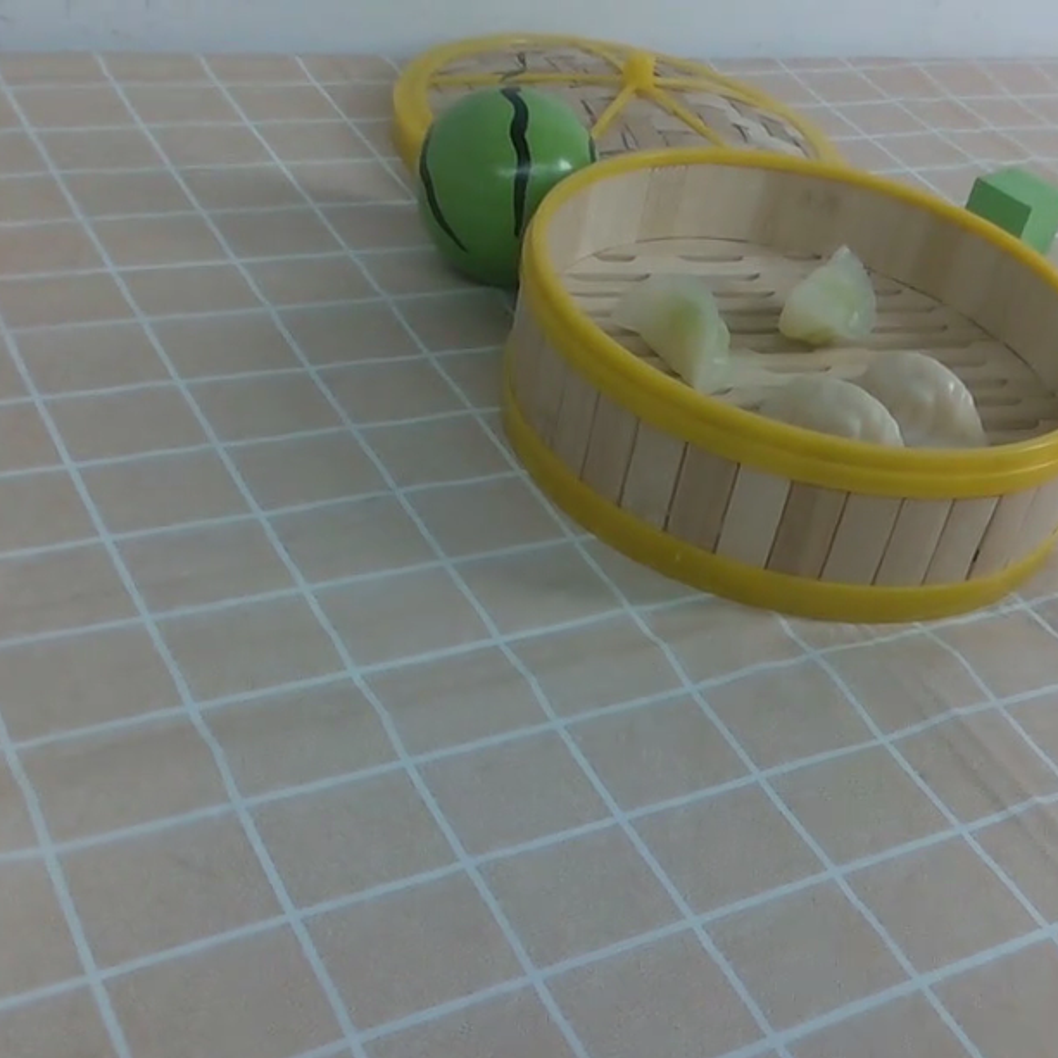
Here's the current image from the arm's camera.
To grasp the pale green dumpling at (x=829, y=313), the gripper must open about 4 cm.
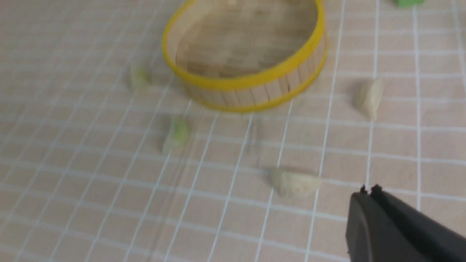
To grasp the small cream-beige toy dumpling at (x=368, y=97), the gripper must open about 3 cm.
